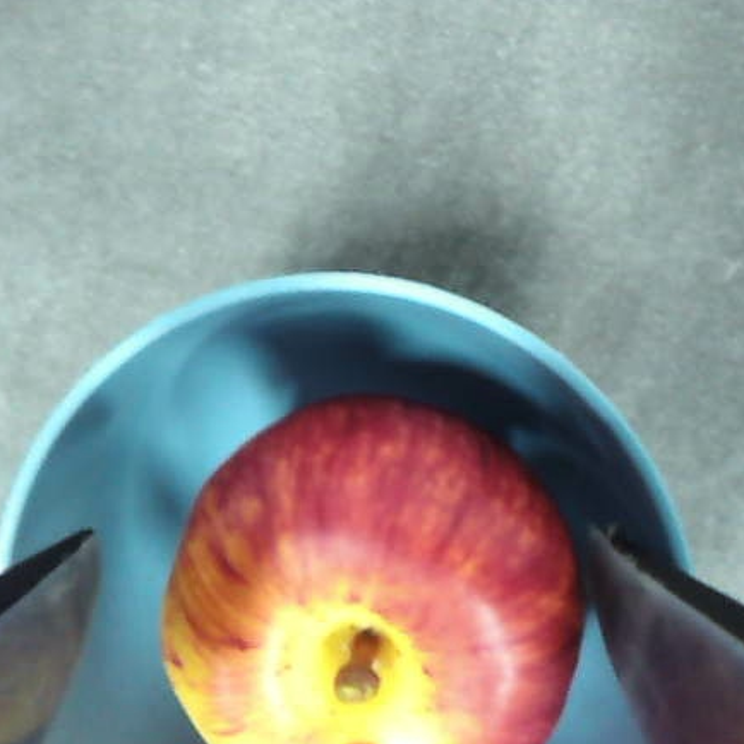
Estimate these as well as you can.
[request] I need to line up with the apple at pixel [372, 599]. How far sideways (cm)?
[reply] It's 0.3 centimeters to the right.
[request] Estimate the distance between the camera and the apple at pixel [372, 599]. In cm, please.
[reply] Roughly 11.8 centimeters from the viewpoint.
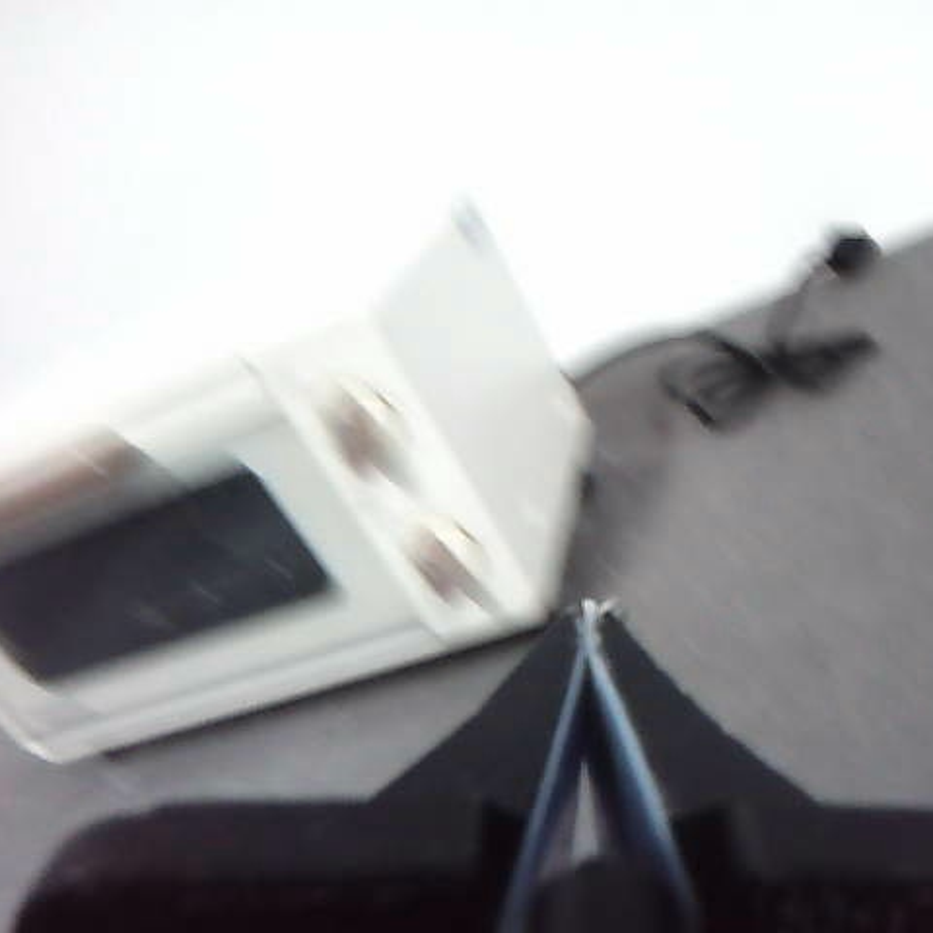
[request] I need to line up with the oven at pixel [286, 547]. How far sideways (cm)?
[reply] It's 15.1 centimeters to the left.
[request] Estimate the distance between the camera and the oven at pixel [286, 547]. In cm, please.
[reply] Roughly 43.9 centimeters from the viewpoint.
